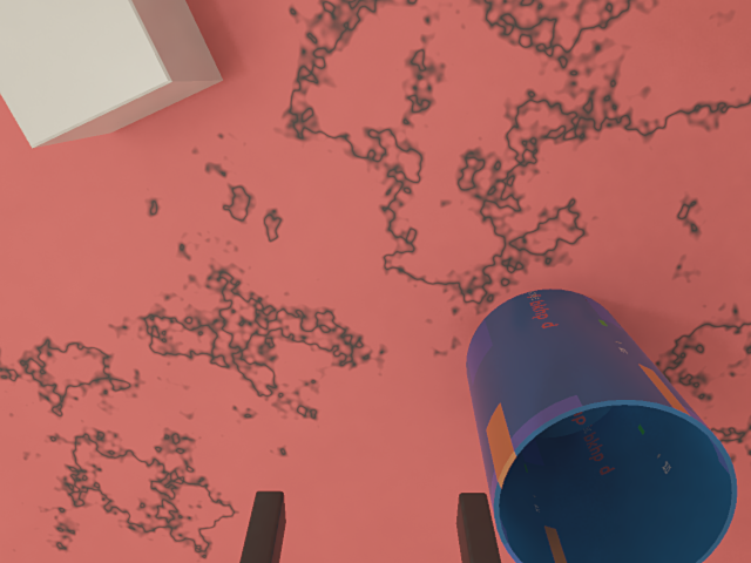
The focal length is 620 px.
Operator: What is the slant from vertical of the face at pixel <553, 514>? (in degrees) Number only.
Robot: 0
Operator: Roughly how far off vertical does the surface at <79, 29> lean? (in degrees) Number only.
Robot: 90
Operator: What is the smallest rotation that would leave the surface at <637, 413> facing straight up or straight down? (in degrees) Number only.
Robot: 90
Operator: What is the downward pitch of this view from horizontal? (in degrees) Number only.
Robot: 71
